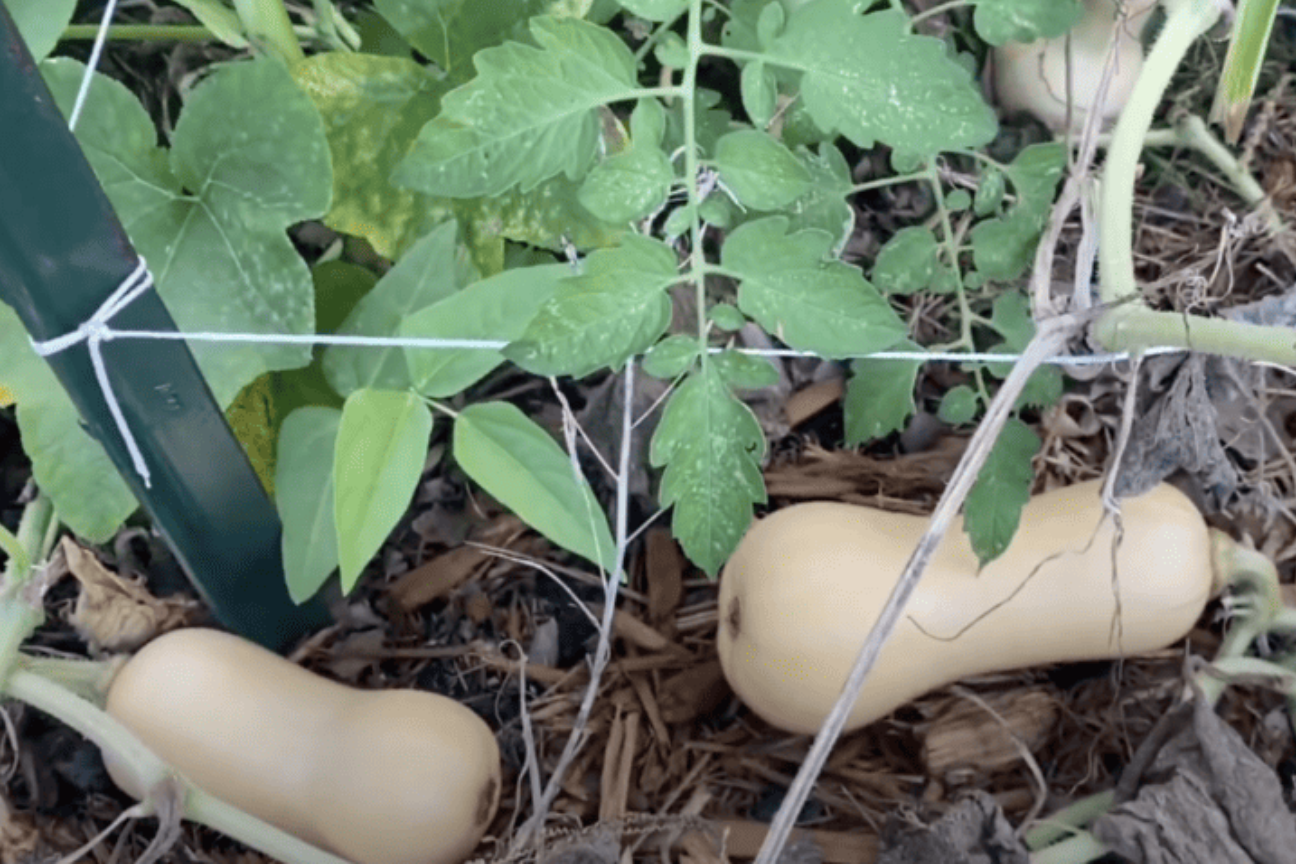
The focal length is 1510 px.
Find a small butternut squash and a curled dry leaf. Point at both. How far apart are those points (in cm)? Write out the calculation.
Small butternut squash: pixel (955, 597), depth: about 60.6 cm
Curled dry leaf: pixel (118, 606), depth: about 58.9 cm
Offset across the image: about 32.9 cm
Depth offset = 60.6 - 58.9 = 1.7 cm
Straight-line distance = sqrt(offset across the image^2 + depth offset^2) = sqrt(32.9^2 + 1.7^2) = 32.9 cm
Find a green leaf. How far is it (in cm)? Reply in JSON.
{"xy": [523, 112], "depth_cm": 49.0}
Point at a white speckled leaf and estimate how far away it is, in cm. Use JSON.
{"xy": [881, 76], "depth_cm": 49.8}
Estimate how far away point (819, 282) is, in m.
0.50
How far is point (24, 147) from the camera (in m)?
0.42
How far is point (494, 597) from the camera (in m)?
0.67
